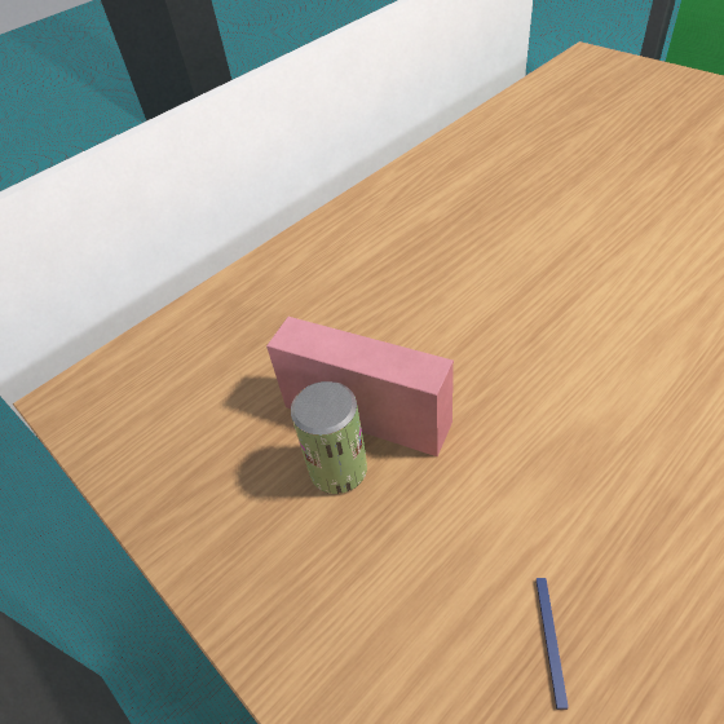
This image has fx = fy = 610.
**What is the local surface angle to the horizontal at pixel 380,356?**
0°.

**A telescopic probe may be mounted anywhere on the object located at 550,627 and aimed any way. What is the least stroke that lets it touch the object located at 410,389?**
16.6 cm.

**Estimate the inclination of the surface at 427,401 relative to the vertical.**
0°.

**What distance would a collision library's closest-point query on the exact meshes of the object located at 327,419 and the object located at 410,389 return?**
2.3 cm.

